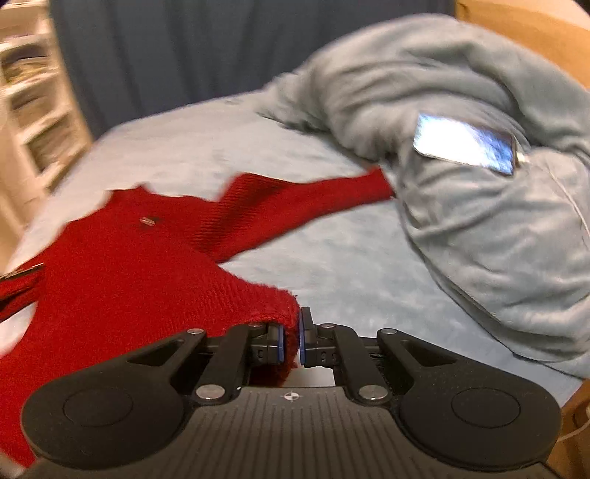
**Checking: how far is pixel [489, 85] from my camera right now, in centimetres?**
Looks like 33.9 centimetres.

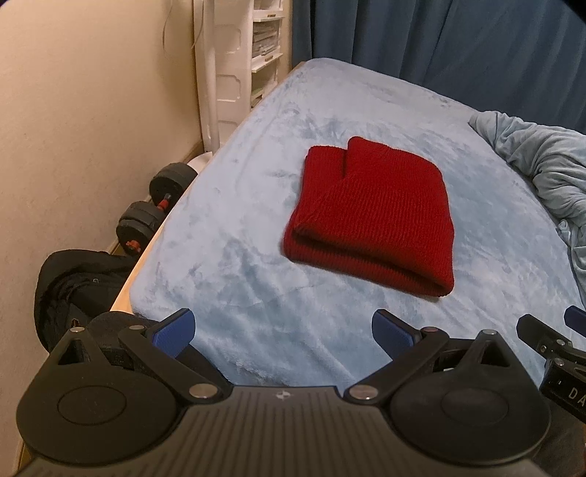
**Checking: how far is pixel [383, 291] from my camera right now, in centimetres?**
Looks like 36.0 centimetres.

